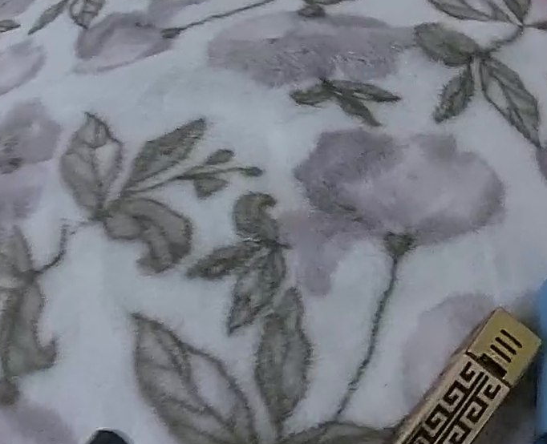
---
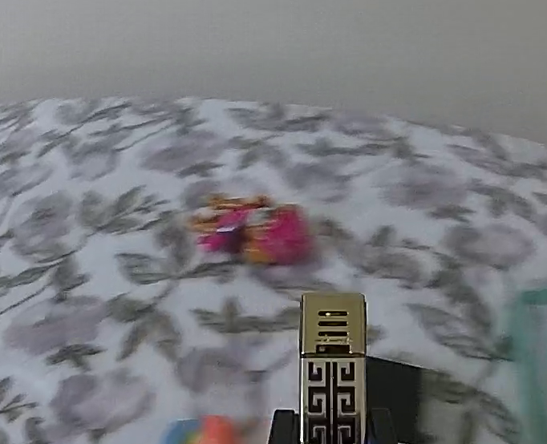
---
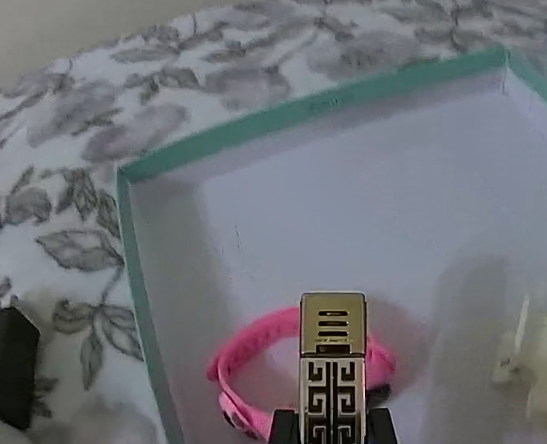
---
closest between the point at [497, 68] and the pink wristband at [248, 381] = the pink wristband at [248, 381]
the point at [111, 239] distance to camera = 25.6 cm
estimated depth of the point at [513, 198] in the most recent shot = 22.4 cm
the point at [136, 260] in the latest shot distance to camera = 21.6 cm
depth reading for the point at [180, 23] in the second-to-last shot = 49.2 cm
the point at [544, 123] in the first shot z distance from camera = 16.3 cm
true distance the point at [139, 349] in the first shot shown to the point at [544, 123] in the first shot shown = 16.3 cm
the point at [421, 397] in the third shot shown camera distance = 17.2 cm
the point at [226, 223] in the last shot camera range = 24.3 cm
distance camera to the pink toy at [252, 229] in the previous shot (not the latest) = 33.8 cm
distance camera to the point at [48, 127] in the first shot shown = 19.4 cm
